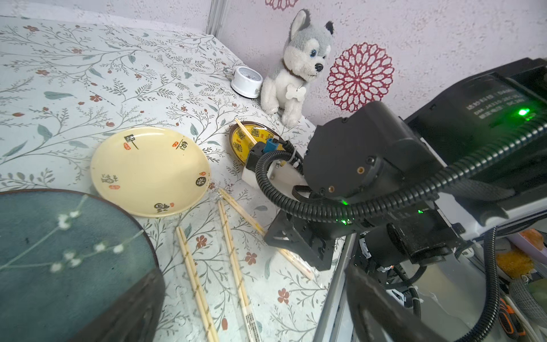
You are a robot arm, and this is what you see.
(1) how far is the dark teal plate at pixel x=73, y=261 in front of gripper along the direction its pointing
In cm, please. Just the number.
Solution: 6.1
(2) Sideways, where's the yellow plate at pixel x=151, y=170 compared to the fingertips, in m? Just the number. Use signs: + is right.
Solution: -0.157
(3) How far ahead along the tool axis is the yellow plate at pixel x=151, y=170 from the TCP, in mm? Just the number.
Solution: 184
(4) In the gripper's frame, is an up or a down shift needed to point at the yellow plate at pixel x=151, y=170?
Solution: down
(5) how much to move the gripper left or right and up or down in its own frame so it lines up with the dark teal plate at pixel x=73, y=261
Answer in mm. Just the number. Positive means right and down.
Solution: (-176, 66)
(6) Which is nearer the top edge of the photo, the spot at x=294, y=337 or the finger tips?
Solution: the finger tips
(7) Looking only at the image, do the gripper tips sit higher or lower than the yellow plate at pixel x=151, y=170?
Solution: lower
